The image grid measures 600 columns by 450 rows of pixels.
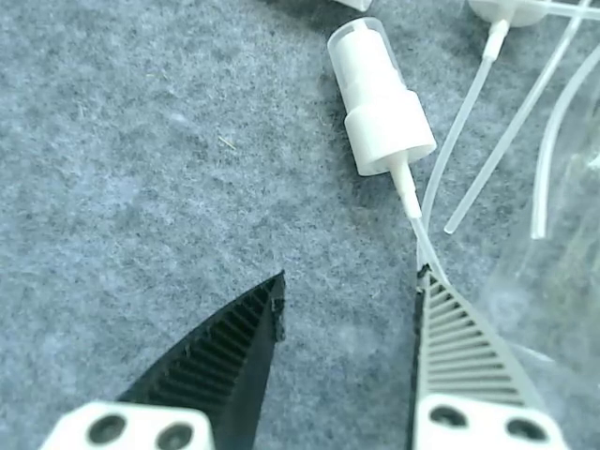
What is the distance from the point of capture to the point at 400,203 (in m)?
0.136

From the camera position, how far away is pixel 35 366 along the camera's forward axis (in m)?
0.136

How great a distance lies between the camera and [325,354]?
13.4cm

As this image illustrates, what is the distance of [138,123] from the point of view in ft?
0.458

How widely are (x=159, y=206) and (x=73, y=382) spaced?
0.062 m

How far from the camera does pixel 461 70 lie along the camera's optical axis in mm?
137

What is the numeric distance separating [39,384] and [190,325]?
52 millimetres

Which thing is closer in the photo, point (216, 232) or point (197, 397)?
point (197, 397)

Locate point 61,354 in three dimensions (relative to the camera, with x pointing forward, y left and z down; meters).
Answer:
(0.136, 0.076, 0.041)

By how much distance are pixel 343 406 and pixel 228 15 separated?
132 millimetres

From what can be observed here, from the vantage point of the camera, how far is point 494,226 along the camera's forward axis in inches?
5.30

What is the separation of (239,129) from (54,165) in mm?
62

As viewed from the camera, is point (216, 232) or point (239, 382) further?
point (216, 232)

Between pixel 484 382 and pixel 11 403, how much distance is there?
142mm

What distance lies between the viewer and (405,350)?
13.4 centimetres

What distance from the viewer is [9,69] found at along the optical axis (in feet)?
0.467

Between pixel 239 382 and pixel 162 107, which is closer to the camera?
pixel 239 382

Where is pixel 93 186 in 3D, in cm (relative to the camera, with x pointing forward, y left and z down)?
(13.9, 6.8, -1.3)

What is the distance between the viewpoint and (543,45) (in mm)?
137

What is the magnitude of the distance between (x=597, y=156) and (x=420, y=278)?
2.75 inches

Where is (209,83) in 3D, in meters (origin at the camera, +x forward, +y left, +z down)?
(0.139, 0.030, -0.047)
